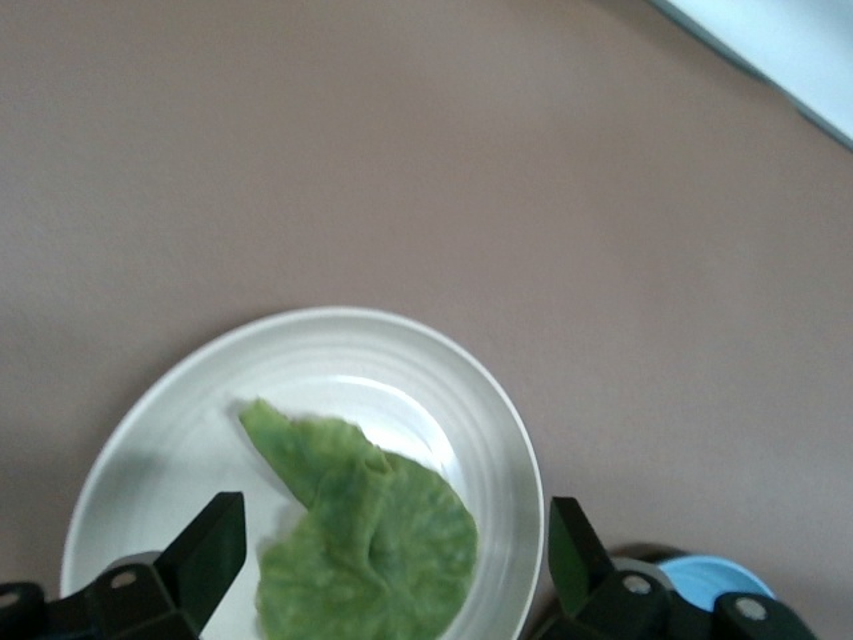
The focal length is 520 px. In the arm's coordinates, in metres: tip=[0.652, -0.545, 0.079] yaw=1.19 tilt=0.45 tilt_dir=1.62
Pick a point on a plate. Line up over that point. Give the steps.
Plate: pixel (377, 370)
Spot straight below the gripper: (360, 492)
Offset right in the image ≈ 0.014 m
Offset up in the image ≈ 0.049 m
Image right, in the arm's axes = (cos(yaw), sin(yaw)) = (cos(1.19), sin(1.19)) = (0.372, 0.928)
Image up, in the arm's axes = (-sin(yaw), cos(yaw)) = (-0.928, 0.372)
Move = offset right × image right + offset up × image up = 0.014 × (0.372, 0.928) + 0.049 × (-0.928, 0.372) = (-0.040, 0.031) m
Goal = tip + move = (0.652, -0.545) + (-0.040, 0.031) = (0.612, -0.514) m
Length of the move = √((-0.040)² + 0.031²) = 0.051 m
Lined up before moving (within 0.02 m)? 0.051 ≥ 0.02, so no
